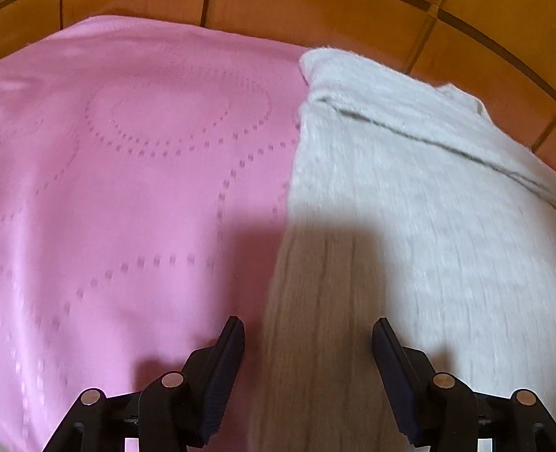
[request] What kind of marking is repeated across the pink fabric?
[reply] The pink fabric has rows of small, pale dashes, some of which form curves.
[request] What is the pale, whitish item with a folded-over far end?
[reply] It is a piece of cloth that looks like a towel or blanket.
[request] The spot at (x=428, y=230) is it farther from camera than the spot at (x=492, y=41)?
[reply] no
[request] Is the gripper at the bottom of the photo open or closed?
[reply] The gripper is open, with a gap between its two black fingers.
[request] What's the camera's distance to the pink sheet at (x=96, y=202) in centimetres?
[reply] 13.5
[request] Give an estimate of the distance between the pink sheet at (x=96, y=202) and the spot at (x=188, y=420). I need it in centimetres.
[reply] 12.3
